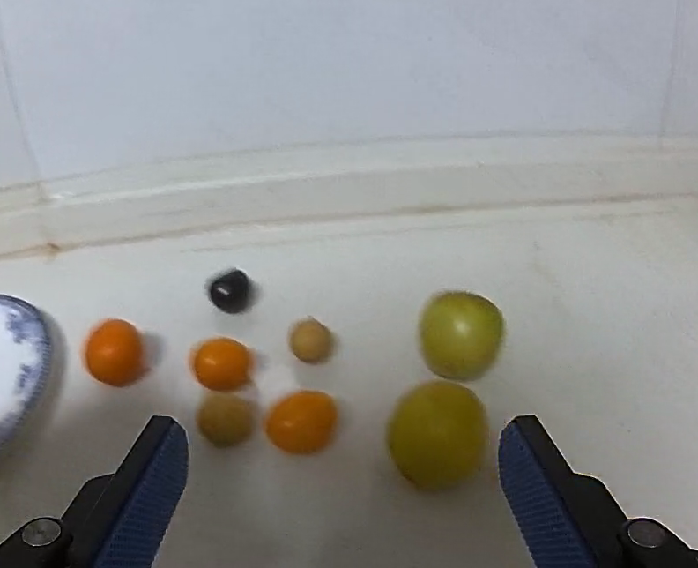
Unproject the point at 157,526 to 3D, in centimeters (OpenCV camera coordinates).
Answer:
(-3.7, 4.7, 9.3)

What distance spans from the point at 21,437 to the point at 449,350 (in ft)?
0.84

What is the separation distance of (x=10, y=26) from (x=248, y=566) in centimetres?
42.2

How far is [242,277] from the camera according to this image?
0.36 metres

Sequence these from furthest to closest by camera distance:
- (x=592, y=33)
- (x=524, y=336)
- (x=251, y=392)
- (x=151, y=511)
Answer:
1. (x=592, y=33)
2. (x=524, y=336)
3. (x=251, y=392)
4. (x=151, y=511)

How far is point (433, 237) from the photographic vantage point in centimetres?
43.1

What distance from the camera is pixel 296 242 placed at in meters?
0.43

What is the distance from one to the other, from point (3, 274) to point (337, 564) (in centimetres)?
39.3

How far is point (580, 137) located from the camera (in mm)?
449

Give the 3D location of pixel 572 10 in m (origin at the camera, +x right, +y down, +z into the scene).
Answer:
(0.184, -0.224, 0.379)

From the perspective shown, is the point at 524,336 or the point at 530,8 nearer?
the point at 524,336

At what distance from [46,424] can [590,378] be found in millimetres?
329

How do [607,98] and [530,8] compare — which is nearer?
[530,8]

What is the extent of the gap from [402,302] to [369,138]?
15.0 centimetres

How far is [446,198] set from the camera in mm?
457

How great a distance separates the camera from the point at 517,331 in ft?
1.11

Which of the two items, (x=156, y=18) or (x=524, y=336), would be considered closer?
(x=524, y=336)

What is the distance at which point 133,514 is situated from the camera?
0.08 m

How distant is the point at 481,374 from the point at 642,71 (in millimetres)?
324

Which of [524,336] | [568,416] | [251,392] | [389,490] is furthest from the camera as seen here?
[524,336]

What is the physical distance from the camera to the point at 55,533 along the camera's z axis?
0.235 feet

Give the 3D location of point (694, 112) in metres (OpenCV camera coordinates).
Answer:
(0.340, -0.167, 0.438)

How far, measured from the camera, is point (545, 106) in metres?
0.43
